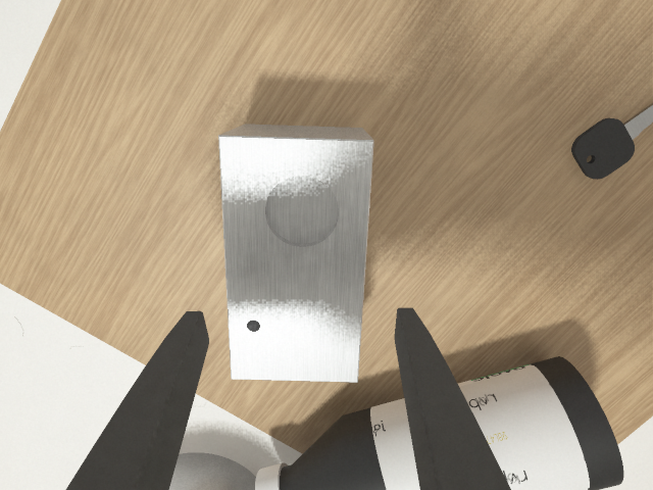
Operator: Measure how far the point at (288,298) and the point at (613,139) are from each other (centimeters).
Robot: 16.5 cm
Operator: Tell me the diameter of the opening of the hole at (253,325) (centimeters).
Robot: 0.5 cm
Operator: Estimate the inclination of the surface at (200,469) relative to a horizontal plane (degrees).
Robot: 90°
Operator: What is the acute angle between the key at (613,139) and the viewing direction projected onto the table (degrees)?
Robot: 51°
